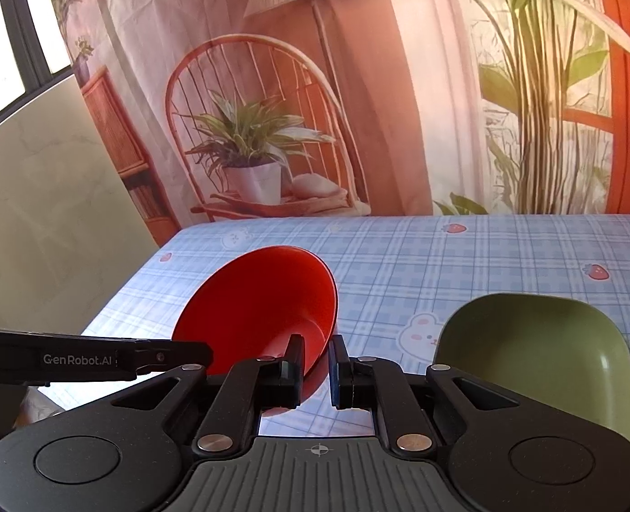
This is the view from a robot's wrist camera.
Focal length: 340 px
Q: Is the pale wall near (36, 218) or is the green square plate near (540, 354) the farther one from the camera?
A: pale wall
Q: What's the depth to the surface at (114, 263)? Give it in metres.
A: 1.061
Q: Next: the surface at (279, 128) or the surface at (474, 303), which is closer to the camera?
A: surface at (474, 303)
